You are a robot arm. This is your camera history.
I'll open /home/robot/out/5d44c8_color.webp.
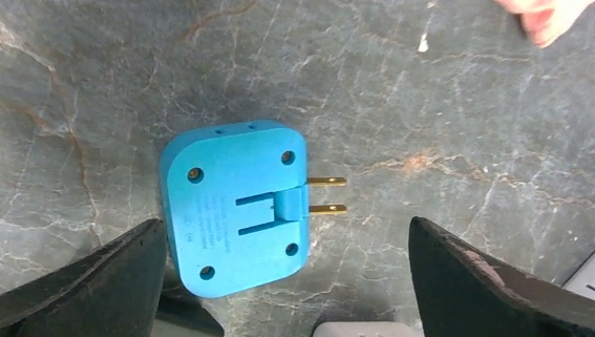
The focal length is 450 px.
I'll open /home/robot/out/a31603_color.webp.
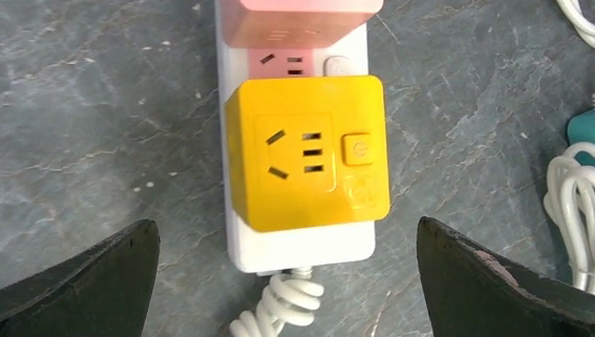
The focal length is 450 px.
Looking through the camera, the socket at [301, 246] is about 0.239 metres away.
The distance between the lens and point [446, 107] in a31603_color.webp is 0.293 metres.
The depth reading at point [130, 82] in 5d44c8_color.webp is 0.154 metres.
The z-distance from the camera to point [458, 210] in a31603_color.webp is 0.298 metres.
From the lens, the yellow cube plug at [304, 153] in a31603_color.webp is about 0.176 metres away.
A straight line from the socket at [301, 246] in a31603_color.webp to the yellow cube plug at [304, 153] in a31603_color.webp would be 0.078 metres long.
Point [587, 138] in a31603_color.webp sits 0.302 metres from the camera.
